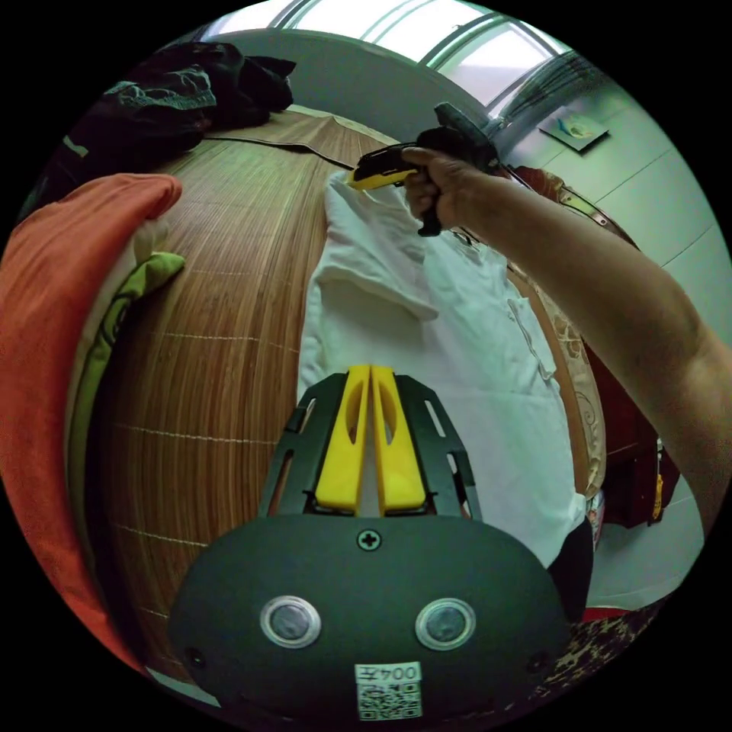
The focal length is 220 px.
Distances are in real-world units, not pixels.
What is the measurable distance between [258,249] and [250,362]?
0.134 m

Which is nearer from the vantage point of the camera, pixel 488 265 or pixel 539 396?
pixel 539 396

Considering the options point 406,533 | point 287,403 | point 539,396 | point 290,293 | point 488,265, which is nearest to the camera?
point 406,533

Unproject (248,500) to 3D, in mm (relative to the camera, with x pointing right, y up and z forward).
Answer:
(-83, -89, 121)

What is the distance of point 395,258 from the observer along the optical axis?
0.292 meters

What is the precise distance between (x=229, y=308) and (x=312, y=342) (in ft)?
0.271

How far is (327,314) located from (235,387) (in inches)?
4.35

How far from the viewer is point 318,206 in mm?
267

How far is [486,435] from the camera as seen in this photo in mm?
264

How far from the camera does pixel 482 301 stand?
398 mm

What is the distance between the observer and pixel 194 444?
11.8cm

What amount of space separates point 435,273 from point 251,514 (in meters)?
0.405

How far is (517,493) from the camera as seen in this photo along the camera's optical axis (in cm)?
25.7

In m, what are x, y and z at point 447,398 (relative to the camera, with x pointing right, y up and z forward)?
(0.096, -0.031, 0.249)

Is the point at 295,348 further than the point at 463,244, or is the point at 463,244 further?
the point at 463,244

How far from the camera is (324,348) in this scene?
0.628ft

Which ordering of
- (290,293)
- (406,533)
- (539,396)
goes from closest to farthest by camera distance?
(406,533), (290,293), (539,396)

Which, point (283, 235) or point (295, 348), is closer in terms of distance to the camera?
point (295, 348)

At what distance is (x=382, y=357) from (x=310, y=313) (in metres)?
0.085

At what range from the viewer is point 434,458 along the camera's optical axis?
7.3 centimetres

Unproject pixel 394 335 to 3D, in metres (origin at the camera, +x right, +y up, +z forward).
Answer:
(0.031, 0.042, 0.242)

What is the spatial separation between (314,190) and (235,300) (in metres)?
0.267

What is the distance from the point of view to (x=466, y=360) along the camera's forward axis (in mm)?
295
